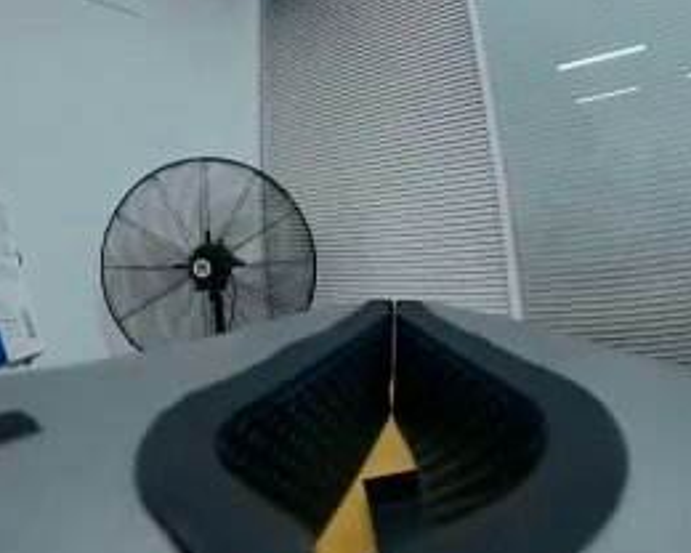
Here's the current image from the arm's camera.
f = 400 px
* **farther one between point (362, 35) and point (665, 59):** point (362, 35)
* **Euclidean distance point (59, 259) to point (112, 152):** 0.47 meters
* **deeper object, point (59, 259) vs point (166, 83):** point (166, 83)
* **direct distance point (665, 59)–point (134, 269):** 1.85 meters
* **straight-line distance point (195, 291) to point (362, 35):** 1.16 meters
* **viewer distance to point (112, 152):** 1.52 meters
